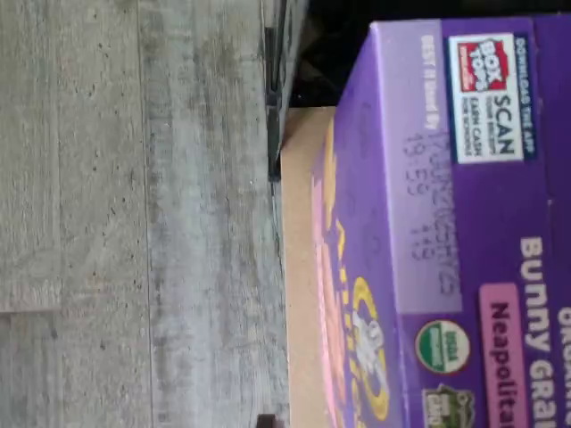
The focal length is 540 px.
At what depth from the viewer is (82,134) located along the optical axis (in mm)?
369

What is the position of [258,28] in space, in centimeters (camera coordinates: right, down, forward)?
(-2.5, -13.9, 38.5)

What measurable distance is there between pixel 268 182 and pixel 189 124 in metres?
0.068

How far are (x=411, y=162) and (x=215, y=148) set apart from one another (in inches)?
11.28

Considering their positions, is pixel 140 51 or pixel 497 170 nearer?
pixel 497 170

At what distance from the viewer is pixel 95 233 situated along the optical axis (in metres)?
0.365

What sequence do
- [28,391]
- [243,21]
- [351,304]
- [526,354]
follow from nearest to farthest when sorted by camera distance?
[526,354], [351,304], [28,391], [243,21]

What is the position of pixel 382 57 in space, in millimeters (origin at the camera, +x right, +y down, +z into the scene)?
(17, -32, 105)

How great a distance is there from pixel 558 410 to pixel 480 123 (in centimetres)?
5.6

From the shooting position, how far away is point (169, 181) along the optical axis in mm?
372

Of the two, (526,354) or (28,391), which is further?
(28,391)

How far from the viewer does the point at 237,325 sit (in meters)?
0.369

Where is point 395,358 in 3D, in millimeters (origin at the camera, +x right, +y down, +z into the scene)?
(20, 27, 107)

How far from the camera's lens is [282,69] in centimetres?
23.5

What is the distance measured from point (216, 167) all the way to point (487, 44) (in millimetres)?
286

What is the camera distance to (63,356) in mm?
357

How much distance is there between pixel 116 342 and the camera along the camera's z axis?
0.360 m

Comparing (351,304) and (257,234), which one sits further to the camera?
(257,234)

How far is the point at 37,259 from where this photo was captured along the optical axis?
0.360 metres

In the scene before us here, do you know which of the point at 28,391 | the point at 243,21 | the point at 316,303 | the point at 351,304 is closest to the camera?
the point at 351,304

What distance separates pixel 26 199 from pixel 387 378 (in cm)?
32.1

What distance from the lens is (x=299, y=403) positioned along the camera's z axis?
0.301 meters

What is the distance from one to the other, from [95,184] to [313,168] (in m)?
0.169
